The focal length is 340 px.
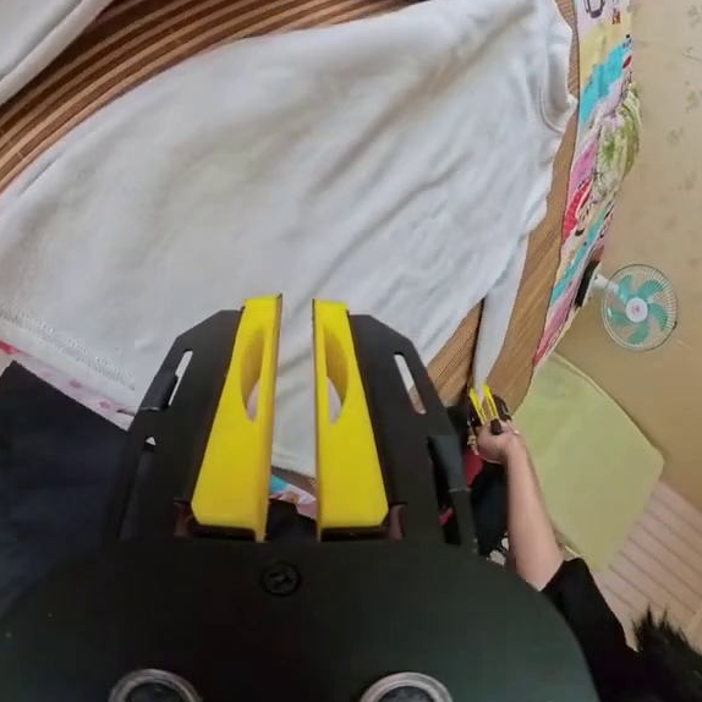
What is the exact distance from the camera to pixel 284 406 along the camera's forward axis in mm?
319

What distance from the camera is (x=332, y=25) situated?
16.6 cm

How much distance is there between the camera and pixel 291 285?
251 mm

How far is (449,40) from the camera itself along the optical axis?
0.199 m

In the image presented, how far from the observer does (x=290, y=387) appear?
30.9cm

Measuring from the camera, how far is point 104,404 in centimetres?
19.7

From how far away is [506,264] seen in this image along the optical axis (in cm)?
51.7

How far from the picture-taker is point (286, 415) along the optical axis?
1.079 feet

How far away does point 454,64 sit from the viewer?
0.231 meters
